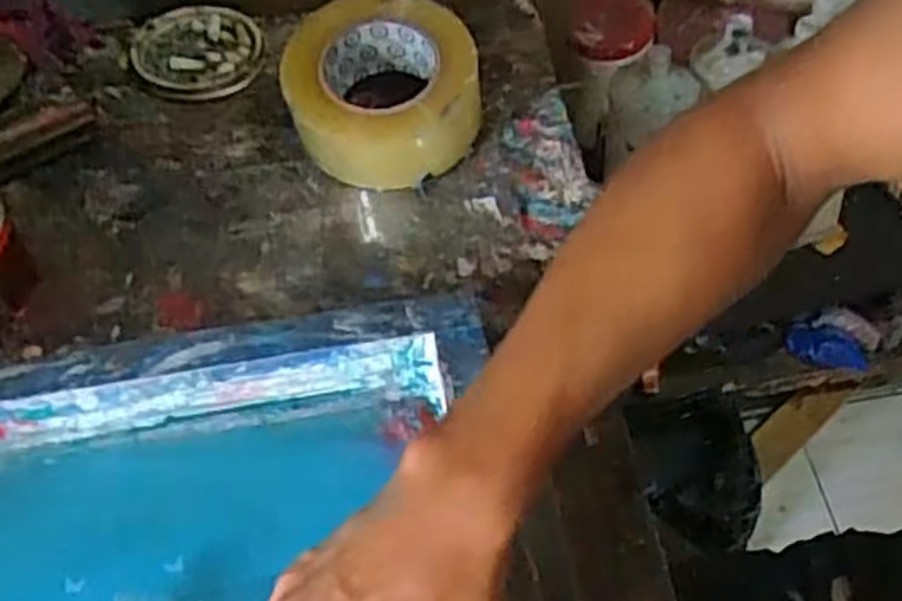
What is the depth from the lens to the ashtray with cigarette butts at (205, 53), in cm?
73.1
